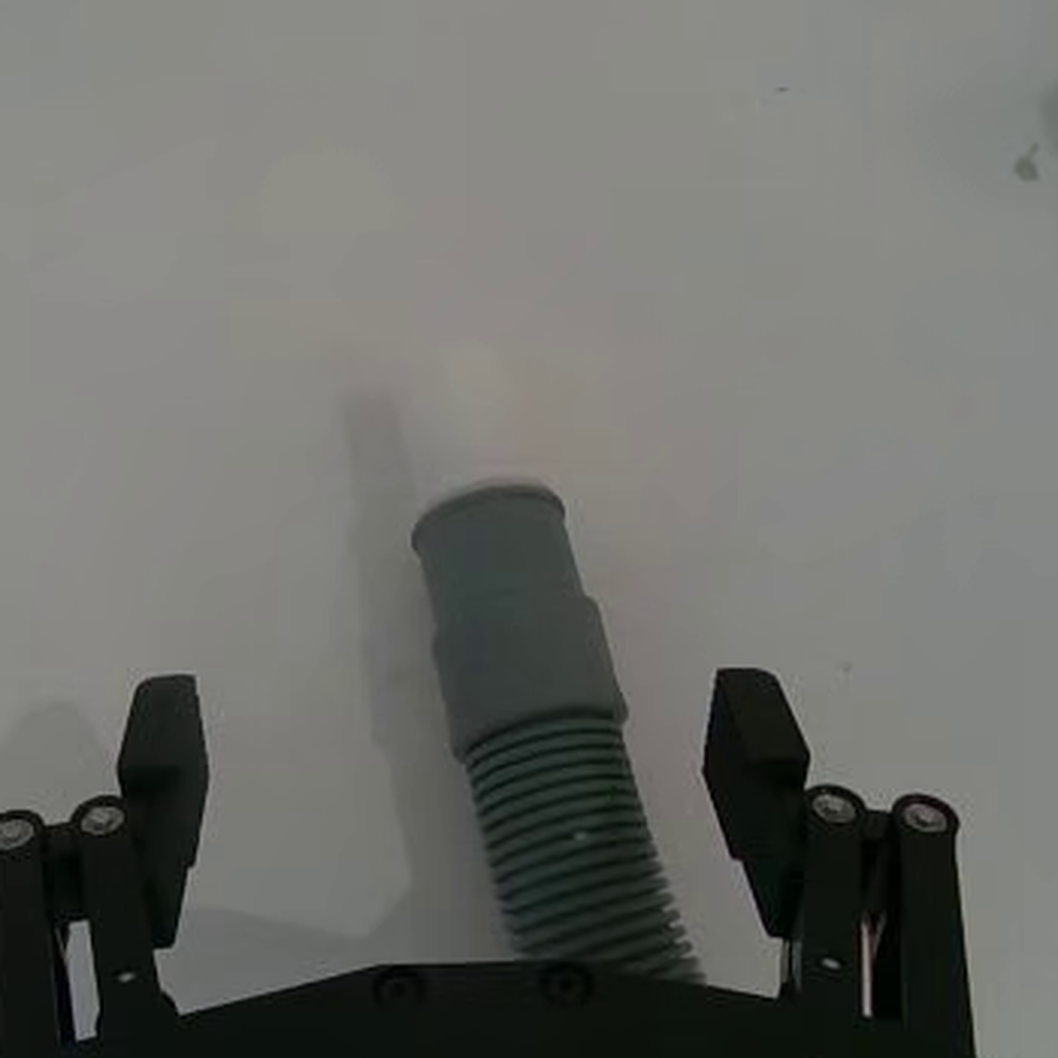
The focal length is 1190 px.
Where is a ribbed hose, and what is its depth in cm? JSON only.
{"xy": [569, 844], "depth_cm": 16.8}
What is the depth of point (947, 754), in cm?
20.1
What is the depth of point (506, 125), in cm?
26.9
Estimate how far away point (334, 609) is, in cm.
21.8
